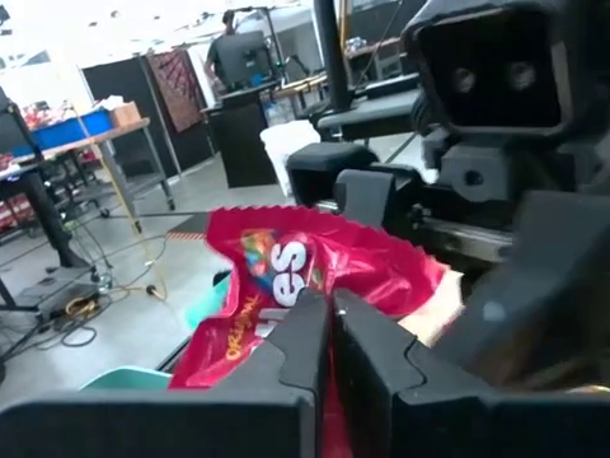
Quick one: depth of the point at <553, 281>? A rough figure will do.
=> Approximately 10 centimetres.
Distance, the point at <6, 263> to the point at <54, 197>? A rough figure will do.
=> Estimated: 115 centimetres.
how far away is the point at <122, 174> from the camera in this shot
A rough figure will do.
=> 429 centimetres, roughly.
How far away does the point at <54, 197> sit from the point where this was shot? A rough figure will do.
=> About 325 centimetres.
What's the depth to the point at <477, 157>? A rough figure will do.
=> Looks like 15 centimetres.
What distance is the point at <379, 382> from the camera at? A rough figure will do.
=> Roughly 6 centimetres from the viewpoint.
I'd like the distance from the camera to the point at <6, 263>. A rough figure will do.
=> The point at <6, 263> sits about 380 centimetres away.
